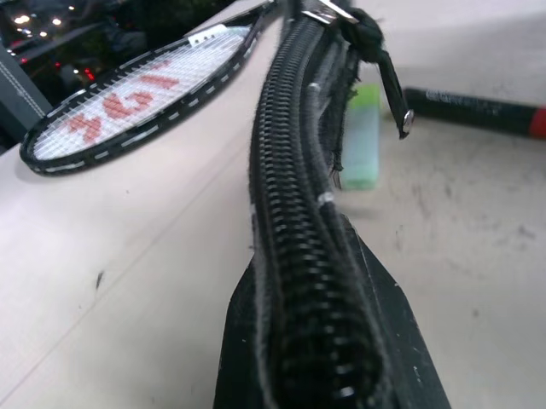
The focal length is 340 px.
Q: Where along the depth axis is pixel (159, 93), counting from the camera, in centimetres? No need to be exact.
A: 42 cm
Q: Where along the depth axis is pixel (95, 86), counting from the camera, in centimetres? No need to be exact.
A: 48 cm
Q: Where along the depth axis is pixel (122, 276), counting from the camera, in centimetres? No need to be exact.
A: 22 cm
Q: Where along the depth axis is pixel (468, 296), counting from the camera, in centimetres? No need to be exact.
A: 14 cm
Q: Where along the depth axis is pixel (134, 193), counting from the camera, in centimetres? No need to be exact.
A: 29 cm
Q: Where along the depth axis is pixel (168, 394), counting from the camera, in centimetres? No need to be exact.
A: 15 cm
